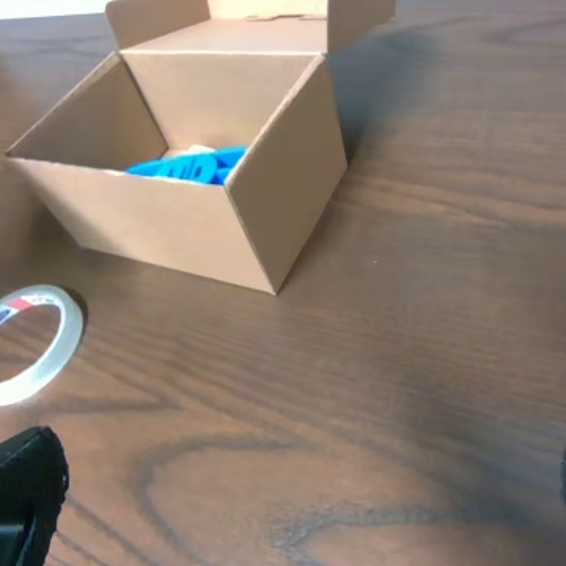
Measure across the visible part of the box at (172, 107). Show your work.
Actual size ≈ 21.1 cm
Opposite edges: (78, 84), (342, 149)
Size in the image = √((342 − 78)² + (149 − 84)²) = 272 px
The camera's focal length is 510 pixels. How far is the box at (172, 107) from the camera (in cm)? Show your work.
Depth = focal length × actual size ÷ size in the image = 510 × 21.1 ÷ 272 = 39.6 cm
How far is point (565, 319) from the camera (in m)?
0.29
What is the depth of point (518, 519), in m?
0.23
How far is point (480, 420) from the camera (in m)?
0.27
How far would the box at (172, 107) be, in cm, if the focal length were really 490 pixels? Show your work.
Depth = focal length × actual size ÷ size in the image = 490 × 21.1 ÷ 272 = 38.0 cm
